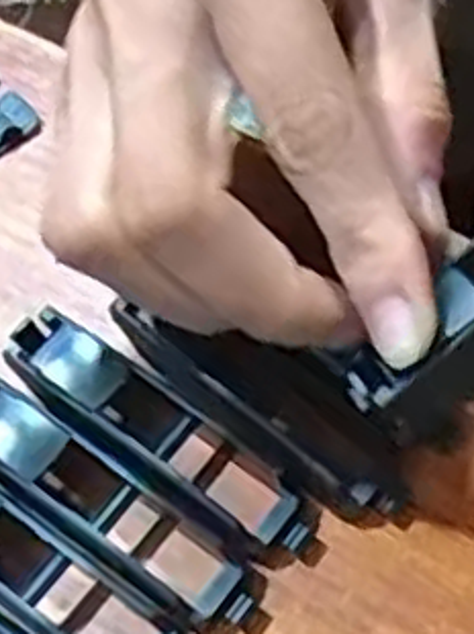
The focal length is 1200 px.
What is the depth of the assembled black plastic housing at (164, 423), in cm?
25.2
